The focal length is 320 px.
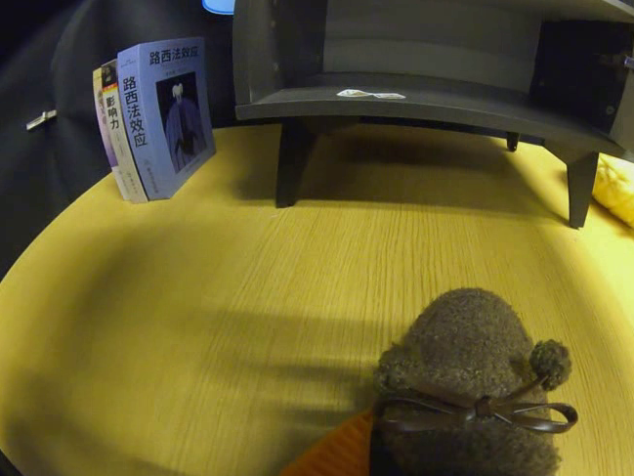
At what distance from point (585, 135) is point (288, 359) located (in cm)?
29.9

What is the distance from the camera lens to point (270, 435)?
0.137 meters

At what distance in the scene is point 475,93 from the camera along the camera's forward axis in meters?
0.288

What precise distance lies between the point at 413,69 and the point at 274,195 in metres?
0.306

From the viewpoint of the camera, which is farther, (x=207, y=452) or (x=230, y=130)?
(x=230, y=130)

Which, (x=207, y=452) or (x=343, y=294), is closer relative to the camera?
(x=207, y=452)

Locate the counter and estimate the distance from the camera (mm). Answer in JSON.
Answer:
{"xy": [174, 324], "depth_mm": 205}

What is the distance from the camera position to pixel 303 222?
0.952ft

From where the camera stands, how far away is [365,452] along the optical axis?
0.287ft

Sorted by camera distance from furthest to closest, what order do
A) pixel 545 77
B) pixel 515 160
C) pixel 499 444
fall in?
1. pixel 515 160
2. pixel 545 77
3. pixel 499 444

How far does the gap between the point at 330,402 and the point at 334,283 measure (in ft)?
0.319

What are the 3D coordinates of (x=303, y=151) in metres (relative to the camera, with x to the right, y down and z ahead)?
(-0.016, -0.091, 0.289)

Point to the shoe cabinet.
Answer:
[437,31]

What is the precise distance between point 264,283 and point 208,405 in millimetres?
106

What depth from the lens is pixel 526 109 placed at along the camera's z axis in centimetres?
23.6

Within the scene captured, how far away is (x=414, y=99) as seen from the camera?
225mm

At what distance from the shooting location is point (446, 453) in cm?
7.6

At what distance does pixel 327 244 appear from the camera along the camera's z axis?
0.262 m

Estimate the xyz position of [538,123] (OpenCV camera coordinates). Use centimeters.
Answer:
(16.5, -11.3, 19.5)
